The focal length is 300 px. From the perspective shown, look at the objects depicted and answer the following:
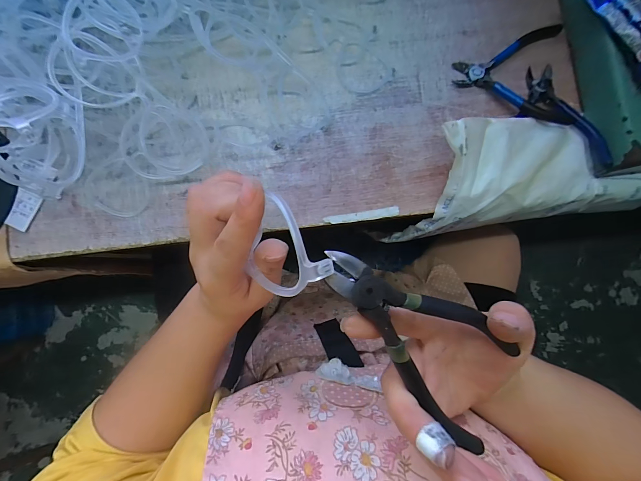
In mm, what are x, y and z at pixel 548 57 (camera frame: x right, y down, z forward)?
(242, -195, 314)

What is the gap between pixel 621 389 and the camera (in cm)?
102.8

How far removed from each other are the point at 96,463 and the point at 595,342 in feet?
4.597

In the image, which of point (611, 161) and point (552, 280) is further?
point (552, 280)

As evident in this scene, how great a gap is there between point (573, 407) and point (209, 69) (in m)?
0.459

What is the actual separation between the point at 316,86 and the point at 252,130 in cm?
8.4

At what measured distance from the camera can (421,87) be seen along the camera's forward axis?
318 mm

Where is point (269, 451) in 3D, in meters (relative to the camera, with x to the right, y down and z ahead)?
(-0.033, 0.135, 0.188)

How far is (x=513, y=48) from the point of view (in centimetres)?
31.3

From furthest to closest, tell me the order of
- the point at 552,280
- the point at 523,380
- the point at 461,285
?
the point at 552,280
the point at 461,285
the point at 523,380

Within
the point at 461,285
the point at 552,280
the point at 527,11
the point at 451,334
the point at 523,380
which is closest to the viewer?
the point at 451,334

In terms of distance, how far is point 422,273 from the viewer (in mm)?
519

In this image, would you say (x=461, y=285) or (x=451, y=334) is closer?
(x=451, y=334)

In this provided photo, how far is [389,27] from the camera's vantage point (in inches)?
12.81

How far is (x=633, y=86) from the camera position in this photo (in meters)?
0.270

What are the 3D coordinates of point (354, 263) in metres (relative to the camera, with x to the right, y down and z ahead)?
(0.015, 0.010, 0.132)

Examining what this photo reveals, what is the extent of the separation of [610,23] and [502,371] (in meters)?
0.336

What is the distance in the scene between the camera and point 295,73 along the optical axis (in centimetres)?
31.7

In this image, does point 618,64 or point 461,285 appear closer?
point 618,64

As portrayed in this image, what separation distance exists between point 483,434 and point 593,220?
110.4 cm

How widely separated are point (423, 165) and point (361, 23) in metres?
0.172

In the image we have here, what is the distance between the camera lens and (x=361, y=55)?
322mm

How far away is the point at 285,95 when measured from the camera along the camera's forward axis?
1.046ft
